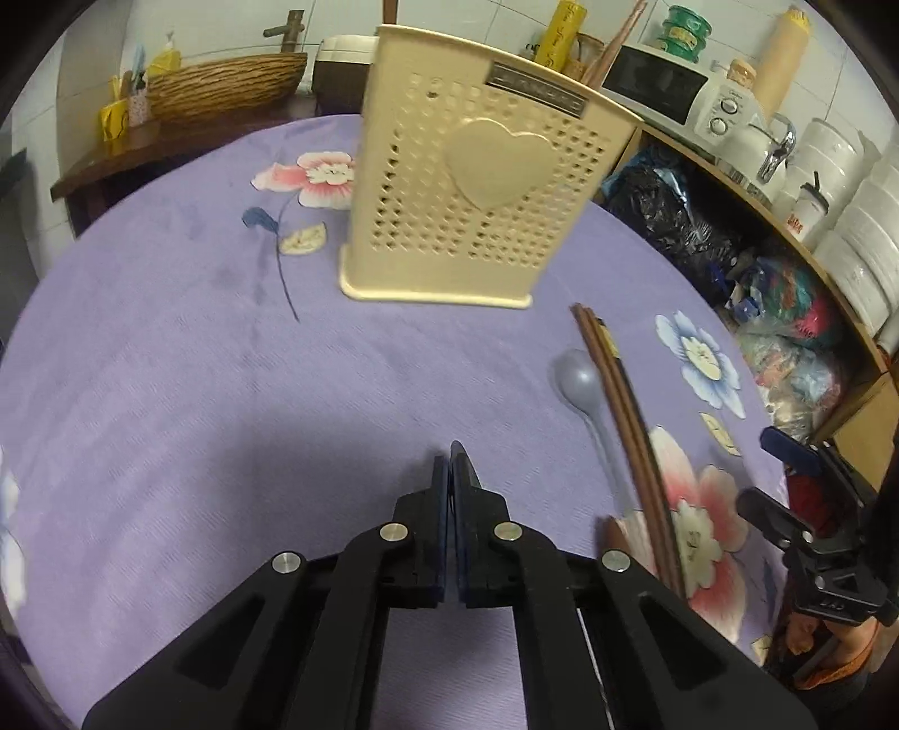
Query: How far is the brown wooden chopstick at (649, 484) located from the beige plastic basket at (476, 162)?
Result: approx. 0.198 meters
